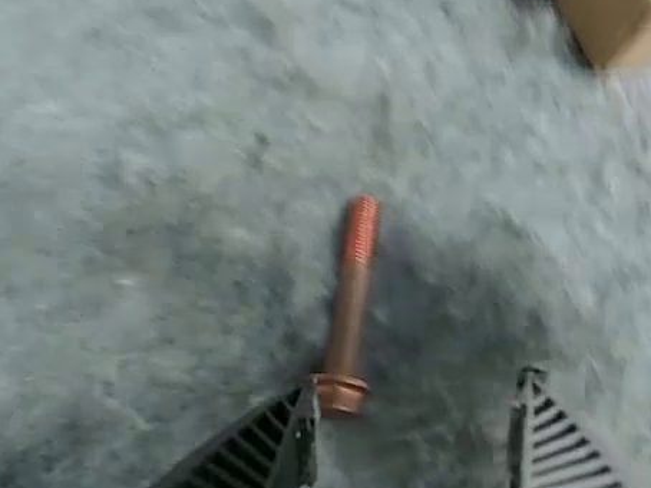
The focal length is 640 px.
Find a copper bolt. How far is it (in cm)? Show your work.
Pixel: (349, 296)
Opposite edges: (342, 413), (357, 197)
Size in the image = √((357 − 342)² + (413 − 197)²) = 217 px
Physical size ≈ 7.6 cm
Depth = focal length × physical size ÷ size in the image = 640 × 7.6 ÷ 217 = 22.4 cm
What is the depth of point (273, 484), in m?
0.103
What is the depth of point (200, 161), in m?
0.227
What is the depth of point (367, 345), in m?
0.213
